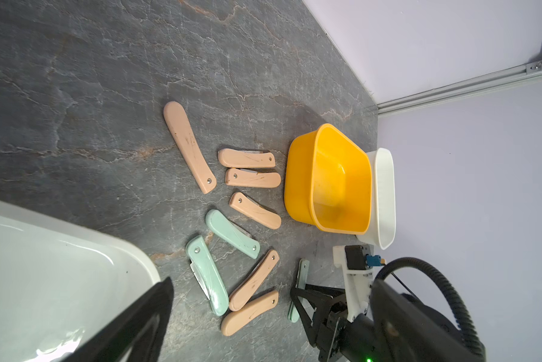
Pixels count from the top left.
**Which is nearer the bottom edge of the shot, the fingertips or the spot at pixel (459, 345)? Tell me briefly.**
The spot at pixel (459, 345) is nearer the bottom of the shot than the fingertips.

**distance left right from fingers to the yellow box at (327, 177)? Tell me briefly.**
For the yellow box: 14.0 centimetres right.

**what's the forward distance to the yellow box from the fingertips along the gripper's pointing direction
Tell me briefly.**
34.3 centimetres ahead.

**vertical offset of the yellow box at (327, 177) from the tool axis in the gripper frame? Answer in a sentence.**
Move the gripper 11.5 centimetres down.

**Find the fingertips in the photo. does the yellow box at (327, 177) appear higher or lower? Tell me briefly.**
The yellow box at (327, 177) is higher in the photo.

